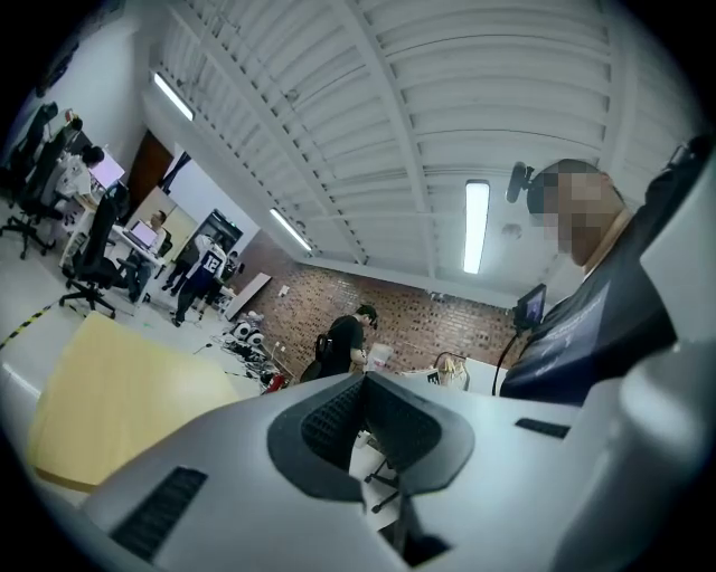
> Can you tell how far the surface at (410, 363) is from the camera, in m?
2.041 m, roughly.
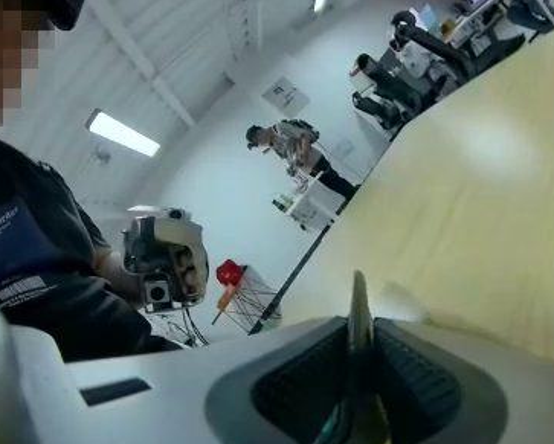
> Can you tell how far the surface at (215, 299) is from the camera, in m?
3.355 m, roughly.
